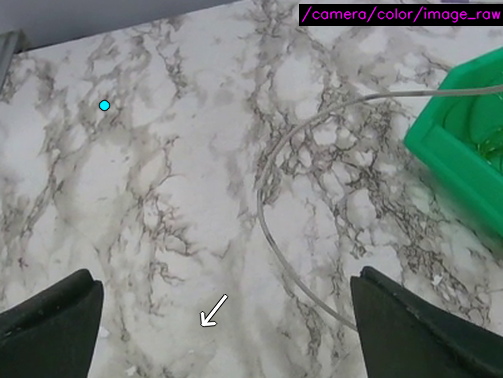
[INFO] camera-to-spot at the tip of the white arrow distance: 0.351 m.
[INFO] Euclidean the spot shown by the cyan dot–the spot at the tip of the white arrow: 0.308 m.
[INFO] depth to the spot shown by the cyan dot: 0.554 m.
